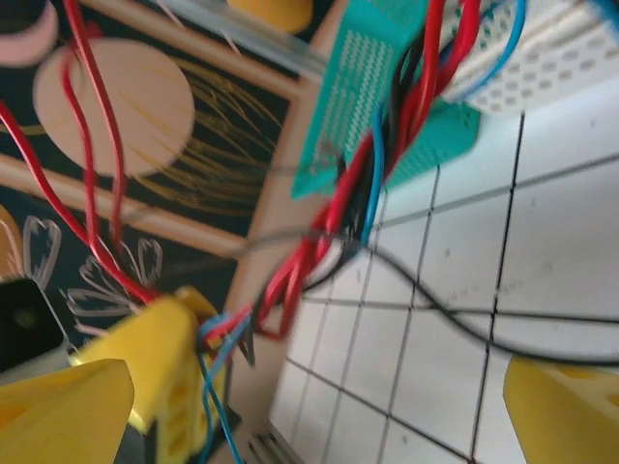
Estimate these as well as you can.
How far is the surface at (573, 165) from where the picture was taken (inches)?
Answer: 10.0 in from the camera.
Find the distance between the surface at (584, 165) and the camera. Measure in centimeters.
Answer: Roughly 24.6 cm.
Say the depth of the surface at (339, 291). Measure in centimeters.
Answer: Depth: 52.6 cm.
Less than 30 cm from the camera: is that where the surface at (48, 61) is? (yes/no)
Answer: no
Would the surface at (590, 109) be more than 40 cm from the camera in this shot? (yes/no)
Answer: no
